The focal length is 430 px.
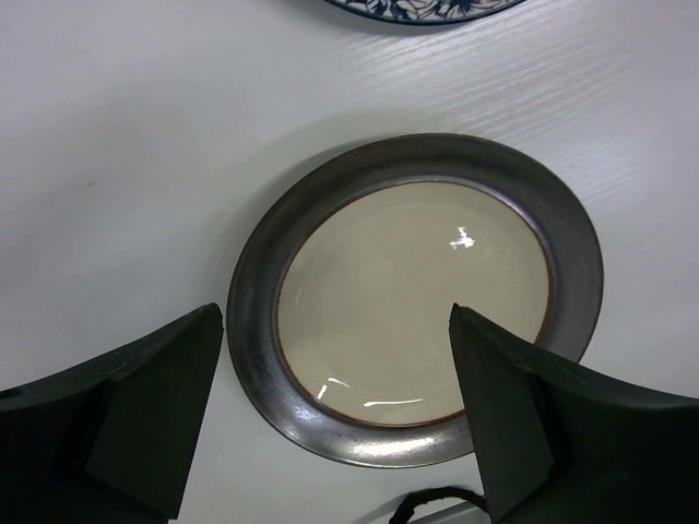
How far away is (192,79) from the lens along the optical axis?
0.688 ft

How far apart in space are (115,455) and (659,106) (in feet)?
0.98

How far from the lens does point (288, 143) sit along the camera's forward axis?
227 mm

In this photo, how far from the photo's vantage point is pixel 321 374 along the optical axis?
0.27 meters

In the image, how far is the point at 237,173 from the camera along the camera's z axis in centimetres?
23.0

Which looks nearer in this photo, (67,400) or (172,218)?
(67,400)

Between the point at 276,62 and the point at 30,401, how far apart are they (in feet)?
0.62

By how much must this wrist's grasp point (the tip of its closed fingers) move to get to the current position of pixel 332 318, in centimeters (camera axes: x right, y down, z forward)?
(-0.6, 1.5, 11.0)

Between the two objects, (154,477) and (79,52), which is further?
(79,52)

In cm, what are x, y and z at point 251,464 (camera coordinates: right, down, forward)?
(-7.4, 14.8, 31.1)

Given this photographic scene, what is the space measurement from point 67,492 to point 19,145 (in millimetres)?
210

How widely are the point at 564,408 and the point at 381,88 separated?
190 millimetres

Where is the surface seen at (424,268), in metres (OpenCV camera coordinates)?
(0.042, 0.003, 0.255)

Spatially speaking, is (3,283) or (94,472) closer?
(94,472)

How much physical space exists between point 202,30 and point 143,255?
123 millimetres

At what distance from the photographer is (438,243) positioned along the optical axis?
0.25 meters

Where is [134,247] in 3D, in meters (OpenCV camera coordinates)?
(-0.123, -0.008, 0.239)

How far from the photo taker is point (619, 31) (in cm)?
22.3

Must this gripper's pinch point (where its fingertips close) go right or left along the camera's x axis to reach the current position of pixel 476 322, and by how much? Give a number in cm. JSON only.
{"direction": "right", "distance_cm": 4.2}

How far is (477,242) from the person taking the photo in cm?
25.1

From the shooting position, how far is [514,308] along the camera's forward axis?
0.892ft

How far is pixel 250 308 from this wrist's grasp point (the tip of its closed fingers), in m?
0.10

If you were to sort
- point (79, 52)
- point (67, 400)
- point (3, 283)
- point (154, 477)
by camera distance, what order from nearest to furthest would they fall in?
point (67, 400) → point (154, 477) → point (79, 52) → point (3, 283)

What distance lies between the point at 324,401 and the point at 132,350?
0.19 meters

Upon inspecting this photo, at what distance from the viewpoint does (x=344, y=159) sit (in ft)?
0.68

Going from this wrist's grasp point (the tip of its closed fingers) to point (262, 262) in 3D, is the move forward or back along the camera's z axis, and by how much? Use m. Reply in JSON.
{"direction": "forward", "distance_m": 0.076}

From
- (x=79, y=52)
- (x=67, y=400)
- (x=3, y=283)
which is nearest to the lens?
(x=67, y=400)
